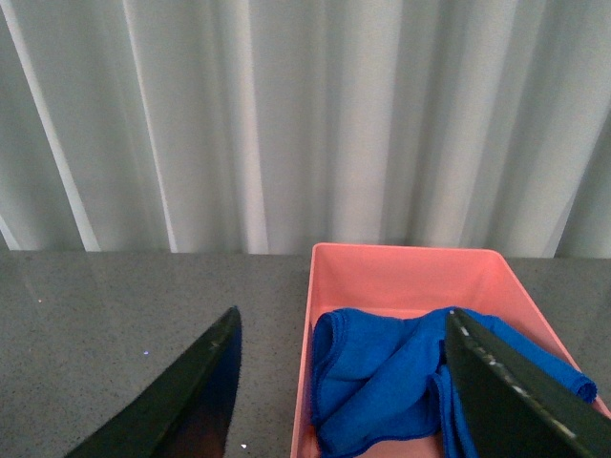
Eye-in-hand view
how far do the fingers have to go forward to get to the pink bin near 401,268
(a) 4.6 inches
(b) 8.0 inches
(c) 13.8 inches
c
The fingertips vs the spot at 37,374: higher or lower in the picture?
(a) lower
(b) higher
b
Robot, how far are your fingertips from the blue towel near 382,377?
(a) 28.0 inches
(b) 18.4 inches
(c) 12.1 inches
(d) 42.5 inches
c
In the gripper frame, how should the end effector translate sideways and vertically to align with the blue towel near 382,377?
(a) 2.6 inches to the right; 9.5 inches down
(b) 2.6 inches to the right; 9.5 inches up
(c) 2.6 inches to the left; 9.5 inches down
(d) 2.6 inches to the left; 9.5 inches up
a
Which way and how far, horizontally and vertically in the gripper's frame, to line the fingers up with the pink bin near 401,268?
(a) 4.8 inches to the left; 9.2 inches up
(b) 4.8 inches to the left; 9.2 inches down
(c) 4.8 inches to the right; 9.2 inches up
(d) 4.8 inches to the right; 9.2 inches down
d
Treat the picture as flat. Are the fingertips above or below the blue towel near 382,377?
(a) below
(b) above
b
